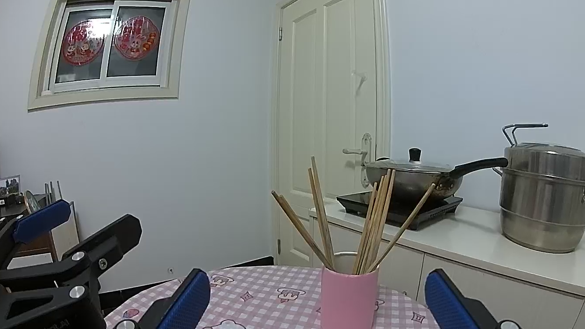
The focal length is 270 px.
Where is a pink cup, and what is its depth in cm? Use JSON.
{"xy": [348, 297], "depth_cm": 33.8}
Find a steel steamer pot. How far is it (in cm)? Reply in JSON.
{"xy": [548, 187], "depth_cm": 42.3}
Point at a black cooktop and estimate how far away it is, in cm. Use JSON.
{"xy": [433, 210], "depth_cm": 67.4}
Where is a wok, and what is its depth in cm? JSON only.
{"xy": [414, 179], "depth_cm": 68.9}
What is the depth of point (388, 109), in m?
1.134
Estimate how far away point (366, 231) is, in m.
0.403
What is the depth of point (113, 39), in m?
1.129
